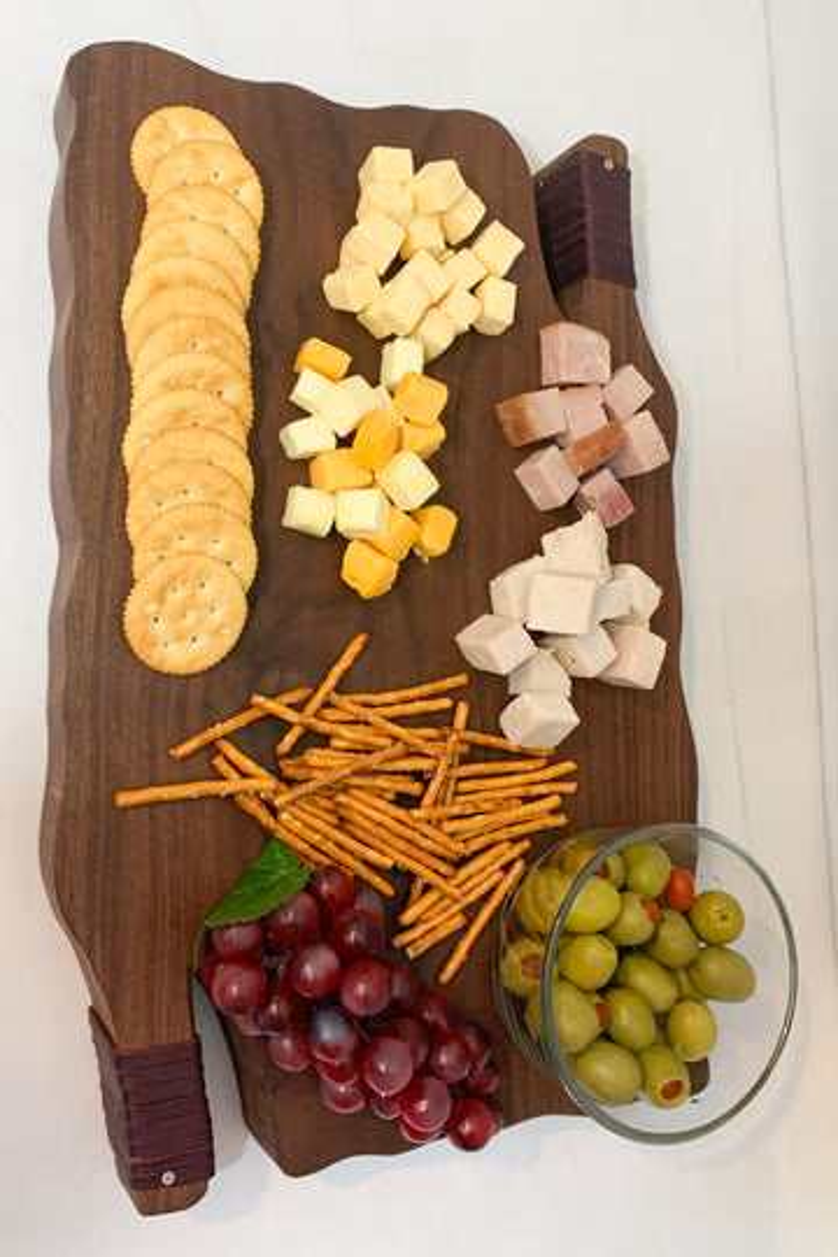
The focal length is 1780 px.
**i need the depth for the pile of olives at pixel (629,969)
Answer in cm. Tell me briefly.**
67.7 cm.

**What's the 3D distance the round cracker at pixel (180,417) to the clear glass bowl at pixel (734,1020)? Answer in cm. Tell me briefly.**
I get 32.0 cm.

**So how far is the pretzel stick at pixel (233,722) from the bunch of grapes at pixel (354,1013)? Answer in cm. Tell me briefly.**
Around 11.7 cm.

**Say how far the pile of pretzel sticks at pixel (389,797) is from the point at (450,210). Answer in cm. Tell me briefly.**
About 24.0 cm.

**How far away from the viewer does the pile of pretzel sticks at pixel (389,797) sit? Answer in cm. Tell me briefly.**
Roughly 69.7 cm.

